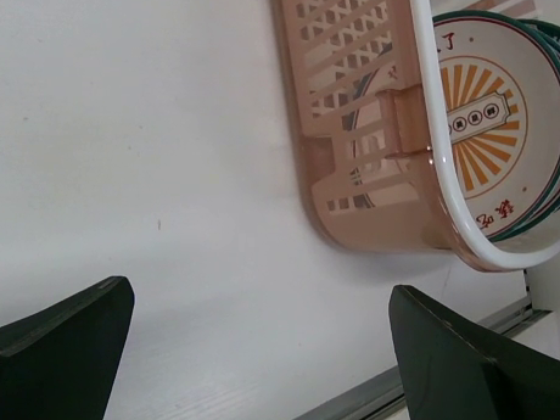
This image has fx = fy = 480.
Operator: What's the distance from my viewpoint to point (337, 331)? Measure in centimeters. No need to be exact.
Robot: 46 cm
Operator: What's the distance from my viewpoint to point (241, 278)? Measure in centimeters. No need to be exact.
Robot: 39 cm
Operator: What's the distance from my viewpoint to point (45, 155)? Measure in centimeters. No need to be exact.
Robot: 30 cm
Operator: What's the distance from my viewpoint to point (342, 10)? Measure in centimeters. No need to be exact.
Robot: 38 cm
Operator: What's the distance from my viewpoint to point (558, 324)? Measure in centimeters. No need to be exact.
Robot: 79 cm
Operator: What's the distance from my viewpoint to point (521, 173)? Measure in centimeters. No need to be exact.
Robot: 38 cm
